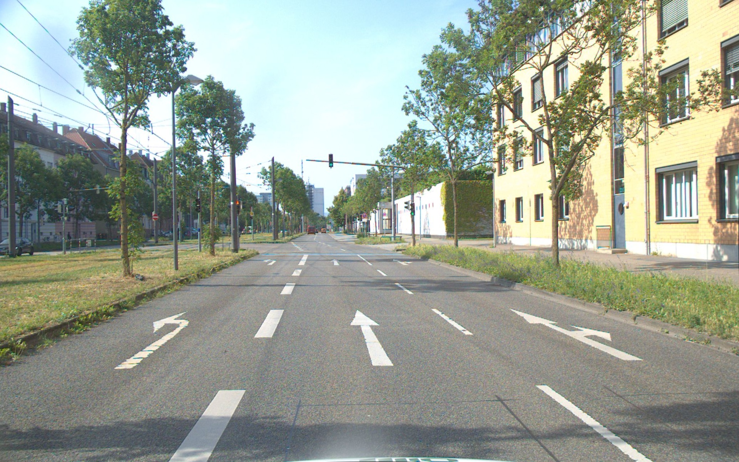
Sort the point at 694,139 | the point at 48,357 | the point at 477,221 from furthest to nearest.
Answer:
the point at 477,221 → the point at 694,139 → the point at 48,357

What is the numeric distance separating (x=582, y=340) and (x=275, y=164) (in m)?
68.9

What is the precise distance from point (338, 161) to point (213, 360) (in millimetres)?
34244

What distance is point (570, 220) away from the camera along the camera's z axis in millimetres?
32820

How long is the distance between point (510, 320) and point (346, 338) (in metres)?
3.09

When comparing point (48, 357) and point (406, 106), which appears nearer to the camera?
point (48, 357)

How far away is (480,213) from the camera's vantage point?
65212 millimetres

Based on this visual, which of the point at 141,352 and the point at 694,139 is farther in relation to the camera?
the point at 694,139

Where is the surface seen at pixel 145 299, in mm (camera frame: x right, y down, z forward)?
(-4773, 1421, 12892)

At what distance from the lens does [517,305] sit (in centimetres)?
1218

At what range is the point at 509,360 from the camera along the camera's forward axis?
23.1 feet

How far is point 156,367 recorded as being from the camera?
22.2 feet

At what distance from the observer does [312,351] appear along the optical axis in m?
7.67

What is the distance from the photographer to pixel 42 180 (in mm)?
57221

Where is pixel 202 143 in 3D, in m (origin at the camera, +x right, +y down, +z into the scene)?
(-8.41, -3.86, 30.21)

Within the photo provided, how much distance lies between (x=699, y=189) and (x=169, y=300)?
18138mm

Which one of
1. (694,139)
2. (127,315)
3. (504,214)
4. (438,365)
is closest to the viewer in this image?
(438,365)

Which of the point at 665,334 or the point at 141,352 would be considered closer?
the point at 141,352

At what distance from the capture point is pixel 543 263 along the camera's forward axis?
16.9 metres

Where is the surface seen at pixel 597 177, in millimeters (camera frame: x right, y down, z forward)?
(10567, -2271, 29645)

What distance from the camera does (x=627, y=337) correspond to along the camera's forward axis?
8.53 m

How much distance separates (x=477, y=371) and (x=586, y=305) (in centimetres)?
650

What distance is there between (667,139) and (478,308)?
15815 mm
